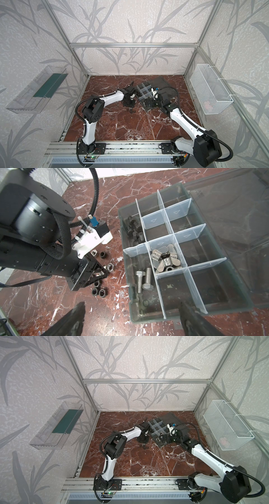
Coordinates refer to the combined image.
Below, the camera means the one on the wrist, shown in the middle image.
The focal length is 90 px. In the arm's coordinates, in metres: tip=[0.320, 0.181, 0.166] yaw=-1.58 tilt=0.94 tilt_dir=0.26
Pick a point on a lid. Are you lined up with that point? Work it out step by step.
Lid: at (239, 219)
Where the gripper would land if lowered vertically: (152, 301)
Error right in the image: about 0.228 m
Error up in the image: about 0.170 m
Image right, in the arm's axes = (cos(yaw), sin(yaw)) = (cos(-1.58), sin(-1.58)) = (-0.009, -1.000)
Image up, in the arm's axes = (-sin(yaw), cos(yaw)) = (1.000, -0.009)
Move = error right * image right + error up * image up = 0.228 * (-0.009, -1.000) + 0.170 * (1.000, -0.009) = (0.168, -0.230) m
Goal = tip + move = (0.320, 0.181) + (0.168, -0.230) = (0.488, -0.049) m
Distance to move = sqrt(0.168^2 + (-0.230)^2) = 0.285 m
Lined up (within 0.02 m)? 0.285 >= 0.02, so no
